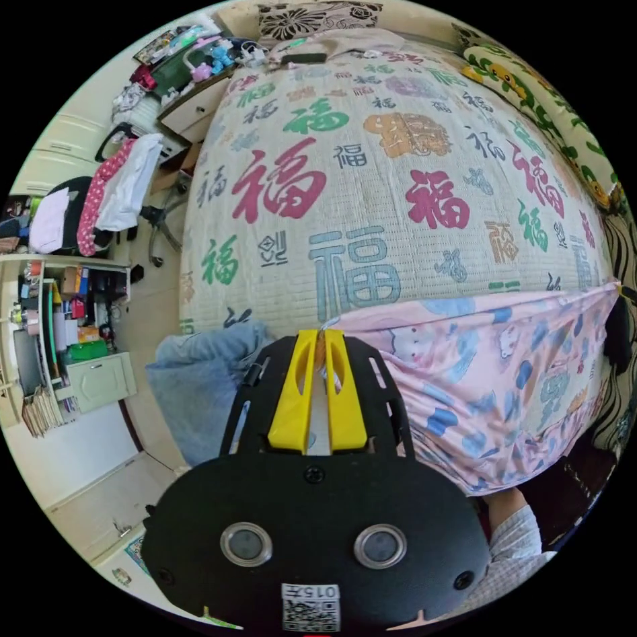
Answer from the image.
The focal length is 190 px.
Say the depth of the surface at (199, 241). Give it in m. Somewhere near 0.413 meters.
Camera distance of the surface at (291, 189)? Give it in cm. It's 35.3 centimeters away.
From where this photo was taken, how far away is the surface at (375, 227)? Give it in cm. The depth is 32.0 centimeters.
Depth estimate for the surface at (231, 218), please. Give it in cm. That's 38.9 centimeters.
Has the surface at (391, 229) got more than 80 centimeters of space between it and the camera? No.
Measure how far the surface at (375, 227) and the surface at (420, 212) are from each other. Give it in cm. 10.0 centimeters or so.
